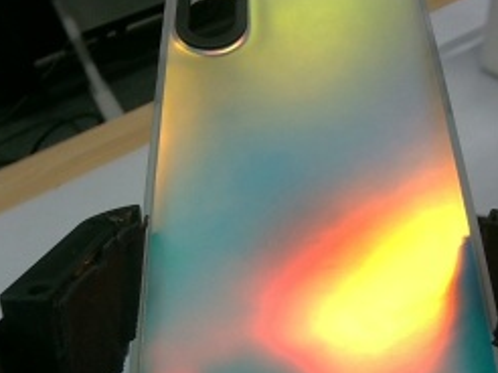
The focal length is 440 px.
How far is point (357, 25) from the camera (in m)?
0.10
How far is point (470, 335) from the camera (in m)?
0.08
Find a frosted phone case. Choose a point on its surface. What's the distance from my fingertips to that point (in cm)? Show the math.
Where the fingertips would meet: pixel (308, 249), depth ≈ 11.4 cm
Frosted phone case: pixel (316, 355), depth ≈ 7.9 cm
Ahead = object depth − fingertip depth = 7.9 − 11.4 = -3.5 cm
Right of the fingertips ≈ -0.1 cm
Down from the fingertips ≈ 1.7 cm
Straight-line distance = √(ahead² + right² + down²) = √((-3.5)² + (-0.1)² + 1.7²) = 3.9 cm
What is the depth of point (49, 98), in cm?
175.8
